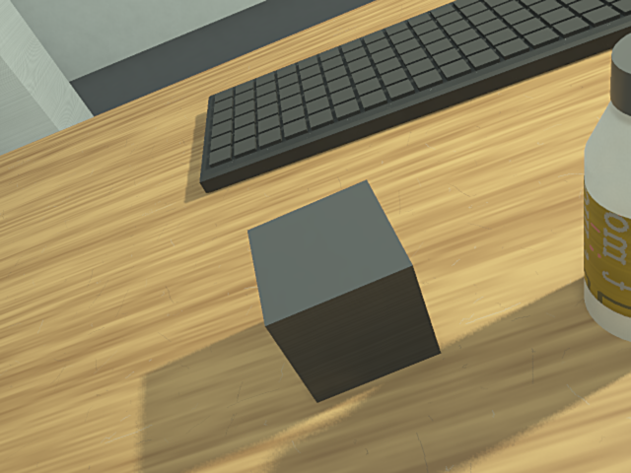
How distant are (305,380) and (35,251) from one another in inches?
11.16

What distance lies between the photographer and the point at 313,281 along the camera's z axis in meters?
0.196

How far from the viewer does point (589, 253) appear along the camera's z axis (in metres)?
0.190

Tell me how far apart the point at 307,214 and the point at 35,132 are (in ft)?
4.475

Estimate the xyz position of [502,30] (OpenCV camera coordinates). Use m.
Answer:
(0.130, -0.144, 0.365)

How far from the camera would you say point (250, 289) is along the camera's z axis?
290 mm

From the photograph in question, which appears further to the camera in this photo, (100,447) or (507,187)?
(507,187)

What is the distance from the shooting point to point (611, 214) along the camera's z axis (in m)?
0.164

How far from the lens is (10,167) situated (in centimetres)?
53.9

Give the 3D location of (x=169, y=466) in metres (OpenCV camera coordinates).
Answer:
(-0.064, 0.100, 0.228)

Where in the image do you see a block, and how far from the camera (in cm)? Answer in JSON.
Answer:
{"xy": [340, 293], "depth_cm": 18.7}

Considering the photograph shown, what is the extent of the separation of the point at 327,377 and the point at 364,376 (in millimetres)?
16

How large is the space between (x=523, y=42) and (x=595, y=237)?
0.210 meters

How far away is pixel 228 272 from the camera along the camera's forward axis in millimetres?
306

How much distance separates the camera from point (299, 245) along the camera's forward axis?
21.3 centimetres

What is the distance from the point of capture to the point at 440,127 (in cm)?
33.6

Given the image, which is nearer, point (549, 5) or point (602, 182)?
point (602, 182)

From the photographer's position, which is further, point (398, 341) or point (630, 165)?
point (398, 341)
